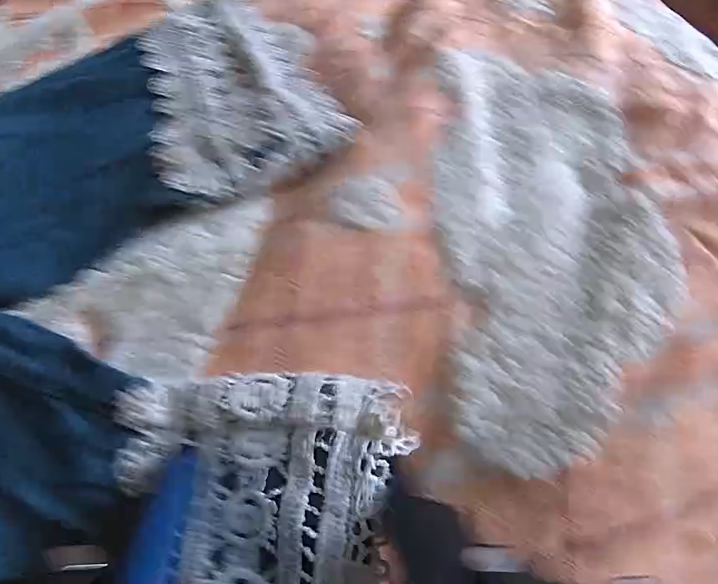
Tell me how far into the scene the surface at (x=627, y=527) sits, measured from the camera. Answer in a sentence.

It's 4 inches away.

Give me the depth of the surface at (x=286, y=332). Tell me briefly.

Maybe 5 inches.

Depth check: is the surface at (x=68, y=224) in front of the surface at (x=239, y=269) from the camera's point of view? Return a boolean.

false

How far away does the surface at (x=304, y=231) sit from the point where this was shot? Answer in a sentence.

I'd say 6 inches.

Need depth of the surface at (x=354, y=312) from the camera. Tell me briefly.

6 inches from the camera.

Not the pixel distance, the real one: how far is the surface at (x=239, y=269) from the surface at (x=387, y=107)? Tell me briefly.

Somewhere around 3 inches.

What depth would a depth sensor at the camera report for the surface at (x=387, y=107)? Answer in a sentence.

I'd estimate 7 inches.

